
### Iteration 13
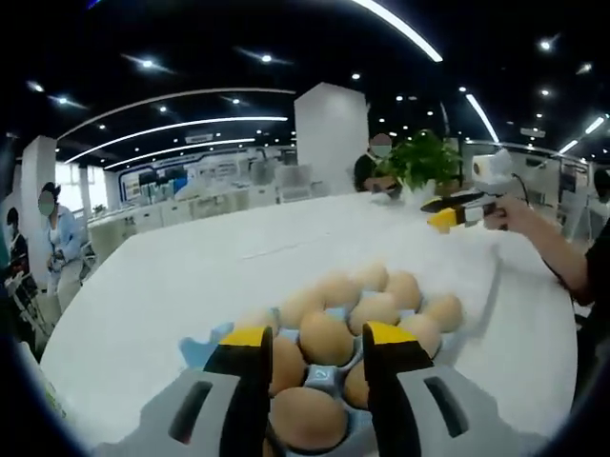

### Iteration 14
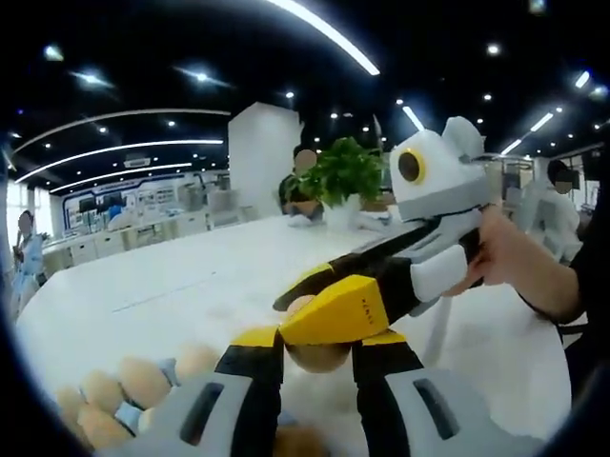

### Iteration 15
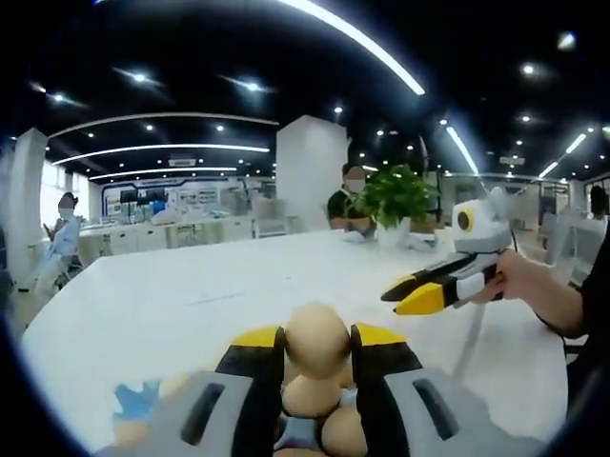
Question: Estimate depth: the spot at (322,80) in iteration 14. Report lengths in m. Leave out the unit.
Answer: 2.72

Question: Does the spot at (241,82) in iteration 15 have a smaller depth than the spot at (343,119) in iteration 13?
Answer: yes

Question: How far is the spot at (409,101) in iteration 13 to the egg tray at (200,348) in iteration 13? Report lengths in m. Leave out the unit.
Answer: 4.98

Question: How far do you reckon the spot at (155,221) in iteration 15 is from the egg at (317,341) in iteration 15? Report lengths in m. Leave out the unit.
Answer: 2.71

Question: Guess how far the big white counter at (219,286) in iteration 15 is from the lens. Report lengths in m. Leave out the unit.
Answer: 0.42

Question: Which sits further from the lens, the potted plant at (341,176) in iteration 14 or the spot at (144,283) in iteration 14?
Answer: potted plant at (341,176) in iteration 14

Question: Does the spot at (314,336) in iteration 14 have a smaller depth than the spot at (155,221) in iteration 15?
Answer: yes

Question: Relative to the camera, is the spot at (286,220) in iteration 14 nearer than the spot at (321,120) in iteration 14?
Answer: yes

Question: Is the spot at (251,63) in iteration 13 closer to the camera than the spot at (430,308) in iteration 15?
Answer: no

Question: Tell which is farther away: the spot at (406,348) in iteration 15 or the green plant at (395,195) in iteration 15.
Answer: green plant at (395,195) in iteration 15

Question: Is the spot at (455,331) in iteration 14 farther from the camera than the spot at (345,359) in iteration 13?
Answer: yes

